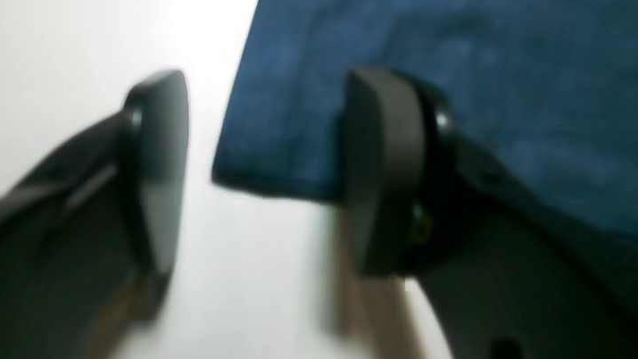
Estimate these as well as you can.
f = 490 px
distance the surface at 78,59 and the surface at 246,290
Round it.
around 0.07 m
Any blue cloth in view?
yes
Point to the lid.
not visible
